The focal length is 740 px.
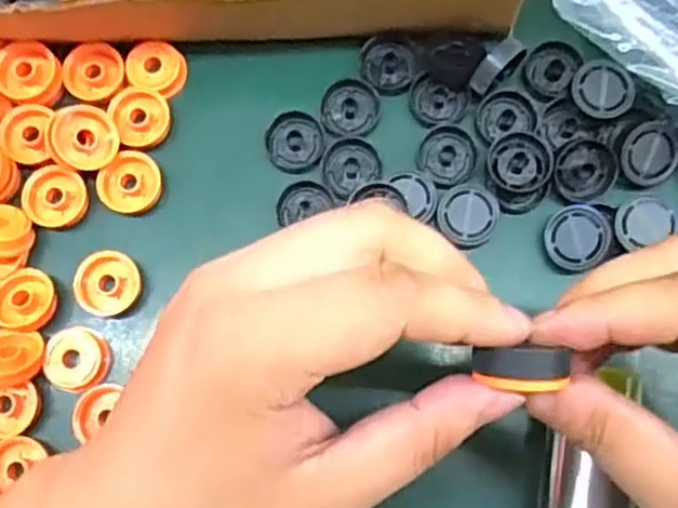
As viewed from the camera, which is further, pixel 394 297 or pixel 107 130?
pixel 107 130

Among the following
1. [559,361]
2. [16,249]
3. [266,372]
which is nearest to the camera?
[266,372]

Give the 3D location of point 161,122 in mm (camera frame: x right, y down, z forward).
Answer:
(-75, -56, 317)

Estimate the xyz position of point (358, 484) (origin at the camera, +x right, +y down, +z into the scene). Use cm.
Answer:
(0.5, 6.0, 19.1)

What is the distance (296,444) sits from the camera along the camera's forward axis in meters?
0.19

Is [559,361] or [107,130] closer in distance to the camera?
[559,361]

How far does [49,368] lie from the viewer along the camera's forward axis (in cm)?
29.4

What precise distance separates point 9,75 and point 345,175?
14.6 centimetres

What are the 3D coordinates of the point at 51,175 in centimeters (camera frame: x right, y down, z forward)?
(-11.9, -3.2, 30.9)

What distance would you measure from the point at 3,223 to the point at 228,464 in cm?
17.5

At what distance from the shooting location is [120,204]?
1.014 feet

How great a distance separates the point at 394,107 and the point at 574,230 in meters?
0.09

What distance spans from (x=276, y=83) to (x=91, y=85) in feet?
0.26

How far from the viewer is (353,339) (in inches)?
6.81

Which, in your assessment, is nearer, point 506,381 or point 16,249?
point 506,381

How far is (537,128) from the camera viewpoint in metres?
0.31

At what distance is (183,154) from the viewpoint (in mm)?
320

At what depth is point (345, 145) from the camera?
12.29 inches

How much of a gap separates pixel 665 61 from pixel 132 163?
8.36 inches

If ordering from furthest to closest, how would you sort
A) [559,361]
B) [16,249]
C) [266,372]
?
[16,249] > [559,361] > [266,372]

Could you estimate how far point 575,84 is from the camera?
30.6 centimetres

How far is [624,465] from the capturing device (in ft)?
0.64

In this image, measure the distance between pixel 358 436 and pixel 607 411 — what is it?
0.219ft
